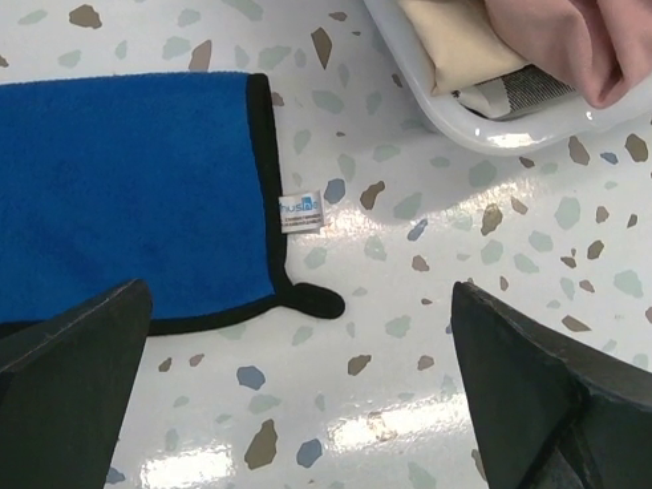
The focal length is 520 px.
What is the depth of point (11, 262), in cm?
27.3
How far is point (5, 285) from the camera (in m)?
0.27
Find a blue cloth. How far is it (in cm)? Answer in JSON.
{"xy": [43, 194], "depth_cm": 28.0}
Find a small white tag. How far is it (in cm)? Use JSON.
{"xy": [302, 214], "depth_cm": 29.1}
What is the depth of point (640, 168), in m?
0.33
